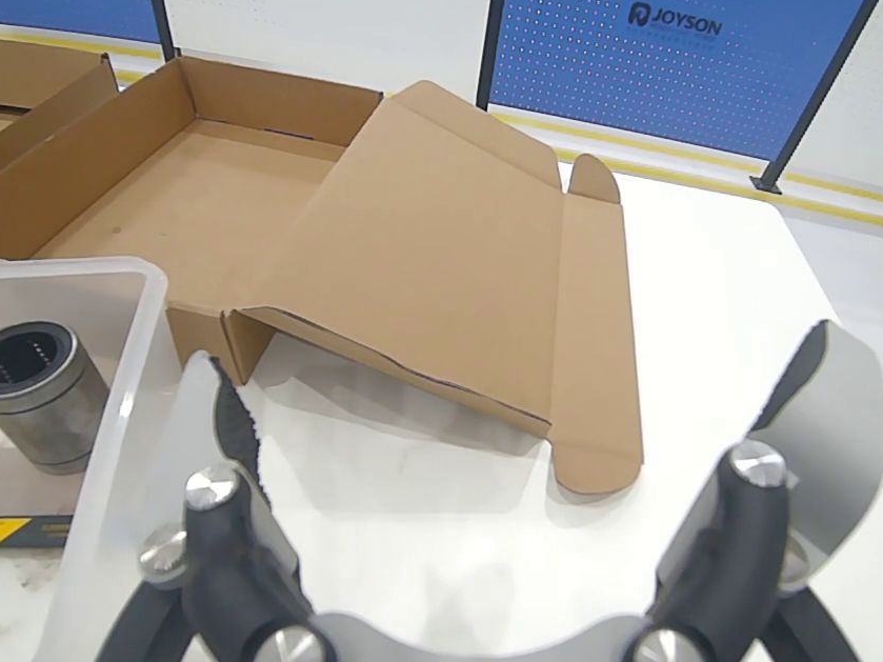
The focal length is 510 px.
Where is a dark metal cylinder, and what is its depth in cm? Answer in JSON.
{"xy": [34, 379], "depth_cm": 22.3}
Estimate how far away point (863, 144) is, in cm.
220.3
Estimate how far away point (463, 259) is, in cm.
38.5
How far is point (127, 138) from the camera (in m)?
0.437
